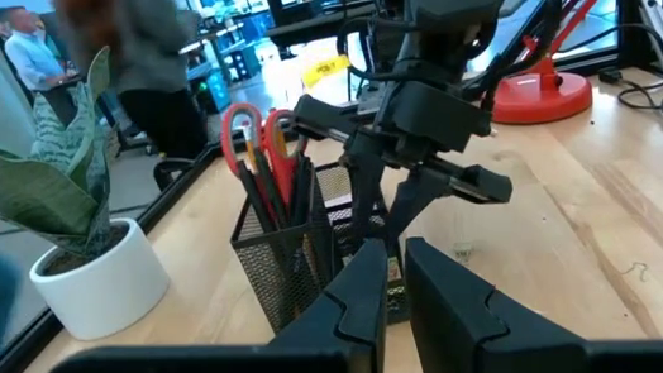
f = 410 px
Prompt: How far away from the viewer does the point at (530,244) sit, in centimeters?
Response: Around 33 centimeters

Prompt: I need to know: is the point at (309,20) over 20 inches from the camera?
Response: Yes

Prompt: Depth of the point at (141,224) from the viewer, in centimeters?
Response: Around 56 centimeters

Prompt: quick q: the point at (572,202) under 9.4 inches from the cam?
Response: No

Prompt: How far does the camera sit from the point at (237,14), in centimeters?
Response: Around 437 centimeters

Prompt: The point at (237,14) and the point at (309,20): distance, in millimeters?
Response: Around 3553 millimeters

